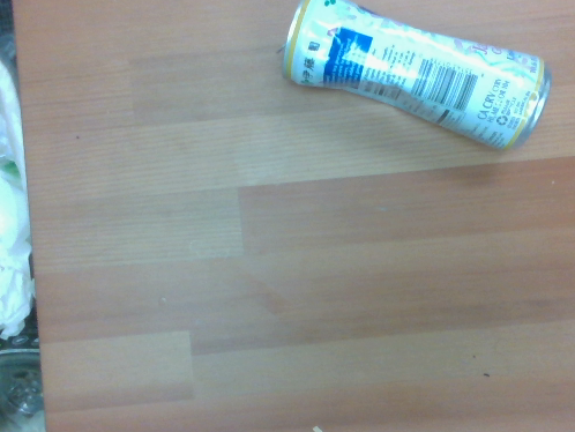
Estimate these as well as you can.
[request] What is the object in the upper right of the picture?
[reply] A dented drink can
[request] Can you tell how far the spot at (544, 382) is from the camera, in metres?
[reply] It's roughly 0.430 m from the lens.
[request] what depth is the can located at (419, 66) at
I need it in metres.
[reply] 0.383 m.
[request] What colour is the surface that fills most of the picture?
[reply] Reddish brown and tan
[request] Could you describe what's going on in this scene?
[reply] A dented drink can lies on its side on a wooden surface made of joined strips. Along the left edge, past the end of the wood, there is some crumpled white plastic and part of a clear, shiny object. The rest of the surface is mostly bare, with a few tiny specks on it.
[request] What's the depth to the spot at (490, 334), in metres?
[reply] Roughly 0.432 m.
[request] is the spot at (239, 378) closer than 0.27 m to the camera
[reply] No
